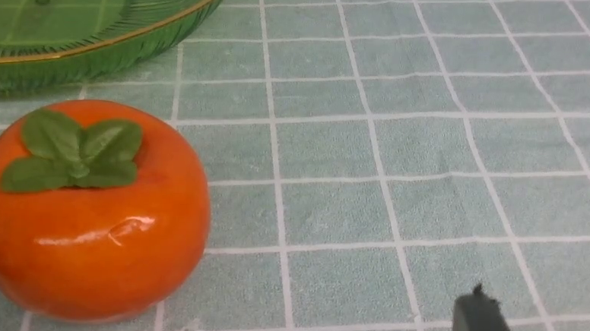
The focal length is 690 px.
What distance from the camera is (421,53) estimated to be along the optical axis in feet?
1.285

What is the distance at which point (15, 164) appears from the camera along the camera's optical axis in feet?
0.751

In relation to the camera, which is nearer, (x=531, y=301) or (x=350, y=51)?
(x=531, y=301)

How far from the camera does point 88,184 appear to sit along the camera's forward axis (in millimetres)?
226

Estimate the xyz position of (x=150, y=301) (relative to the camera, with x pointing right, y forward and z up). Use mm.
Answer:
(-49, 235, -47)

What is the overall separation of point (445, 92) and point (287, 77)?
0.084 metres

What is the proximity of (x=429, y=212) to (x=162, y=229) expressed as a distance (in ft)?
0.426

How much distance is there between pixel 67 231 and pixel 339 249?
0.381ft

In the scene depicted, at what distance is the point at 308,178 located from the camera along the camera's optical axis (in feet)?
1.037

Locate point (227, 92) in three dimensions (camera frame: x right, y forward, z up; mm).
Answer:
(-35, 362, 39)

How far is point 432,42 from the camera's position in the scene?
15.79 inches

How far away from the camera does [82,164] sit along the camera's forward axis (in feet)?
0.772

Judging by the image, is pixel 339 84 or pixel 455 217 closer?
pixel 455 217

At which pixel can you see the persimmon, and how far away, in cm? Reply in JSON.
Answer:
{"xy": [88, 221], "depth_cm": 21.6}

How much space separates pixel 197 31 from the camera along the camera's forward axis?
1.326ft

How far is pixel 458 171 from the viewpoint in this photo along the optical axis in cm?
32.4

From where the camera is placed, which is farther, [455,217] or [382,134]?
[382,134]

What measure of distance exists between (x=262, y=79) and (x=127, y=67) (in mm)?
74
